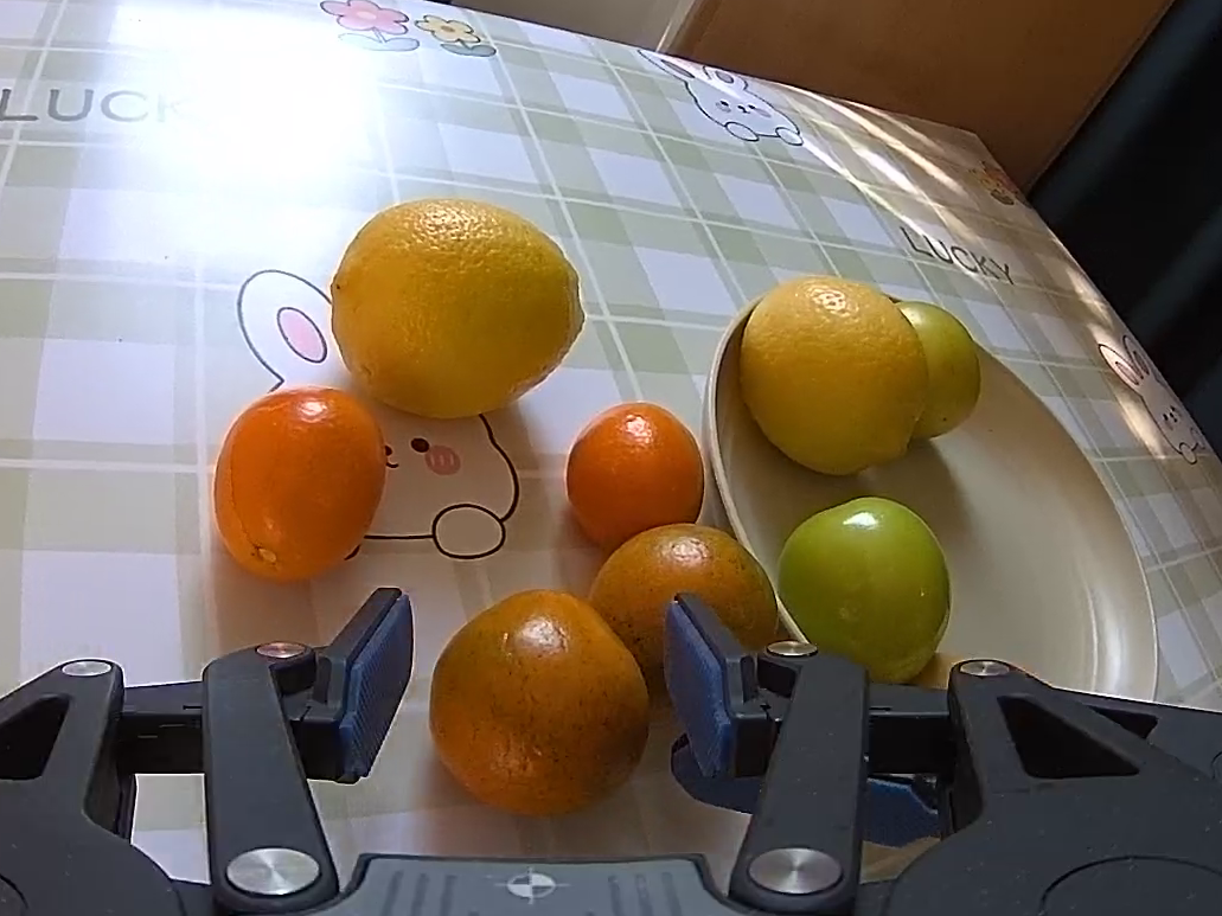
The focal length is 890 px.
<question>What is wider in real life, the yellow lemon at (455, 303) or the small orange at (304, 459)?</question>
<answer>yellow lemon</answer>
<question>one word, left or right: which side of the small orange at (304, 459) is the plate at (1048, 576) on in the picture?</question>
<answer>right</answer>
<question>Moving the green fruit at (863, 582) horizontally to reach the yellow lemon: right or left?</question>
<answer>left</answer>
<question>The small orange at (304, 459) is staying where it is; to get the plate at (1048, 576) there, must it go farther from the camera or closer to it?</question>
<answer>closer</answer>
<question>Image-space vertical direction of the yellow lemon relative to the plate at (1048, 576): up or down?</question>
<answer>up</answer>
